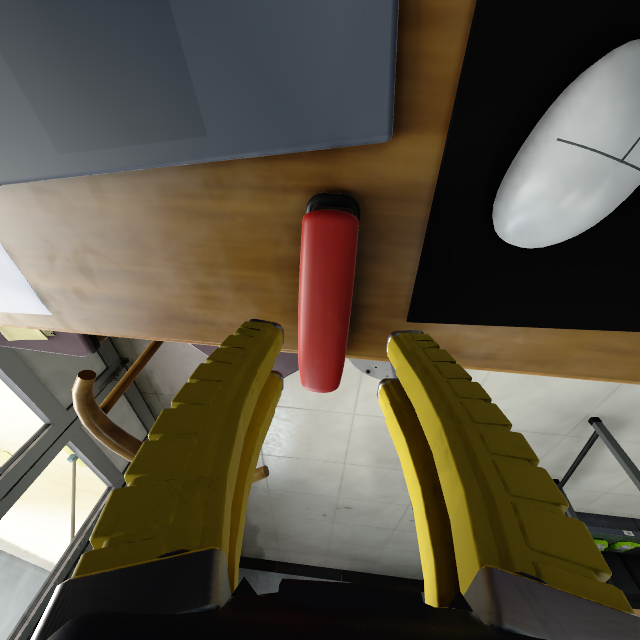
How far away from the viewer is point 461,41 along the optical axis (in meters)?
0.14

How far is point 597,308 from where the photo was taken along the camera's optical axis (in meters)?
0.21

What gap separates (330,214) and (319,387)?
13.0 centimetres

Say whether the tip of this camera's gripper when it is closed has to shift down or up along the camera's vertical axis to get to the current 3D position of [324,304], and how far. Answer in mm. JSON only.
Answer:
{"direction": "up", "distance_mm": 35}

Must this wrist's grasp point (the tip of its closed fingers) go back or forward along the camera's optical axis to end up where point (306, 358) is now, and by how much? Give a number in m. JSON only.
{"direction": "forward", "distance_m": 0.053}

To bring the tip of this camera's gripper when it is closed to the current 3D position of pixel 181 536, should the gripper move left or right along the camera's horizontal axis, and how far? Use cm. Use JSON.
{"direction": "left", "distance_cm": 3.3}

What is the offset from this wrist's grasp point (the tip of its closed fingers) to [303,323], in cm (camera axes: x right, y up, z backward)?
(-1.8, 2.2, -3.9)

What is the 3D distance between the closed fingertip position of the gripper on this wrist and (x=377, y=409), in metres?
1.51

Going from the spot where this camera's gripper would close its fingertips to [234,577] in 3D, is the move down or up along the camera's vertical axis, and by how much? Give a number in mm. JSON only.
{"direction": "down", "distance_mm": 42}

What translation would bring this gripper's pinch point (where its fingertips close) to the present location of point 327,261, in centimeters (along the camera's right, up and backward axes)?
(-0.2, 6.0, -1.8)

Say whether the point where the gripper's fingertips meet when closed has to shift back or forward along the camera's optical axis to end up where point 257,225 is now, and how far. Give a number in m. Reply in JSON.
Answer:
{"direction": "forward", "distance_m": 0.057}

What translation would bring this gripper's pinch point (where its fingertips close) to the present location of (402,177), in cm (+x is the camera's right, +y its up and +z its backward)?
(4.6, 11.7, -3.0)

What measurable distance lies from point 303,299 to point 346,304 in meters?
0.03

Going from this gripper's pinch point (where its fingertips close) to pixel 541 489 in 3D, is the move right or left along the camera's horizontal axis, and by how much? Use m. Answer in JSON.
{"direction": "right", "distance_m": 0.045}

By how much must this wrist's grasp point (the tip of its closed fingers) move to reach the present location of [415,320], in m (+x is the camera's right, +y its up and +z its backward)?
(0.076, 0.024, -0.091)

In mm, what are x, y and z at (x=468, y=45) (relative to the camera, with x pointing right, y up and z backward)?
(74, 137, -135)

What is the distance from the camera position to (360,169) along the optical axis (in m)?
0.17

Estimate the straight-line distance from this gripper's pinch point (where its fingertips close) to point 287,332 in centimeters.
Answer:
12.3

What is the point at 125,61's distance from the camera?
0.14m

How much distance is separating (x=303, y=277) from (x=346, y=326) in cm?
4.4
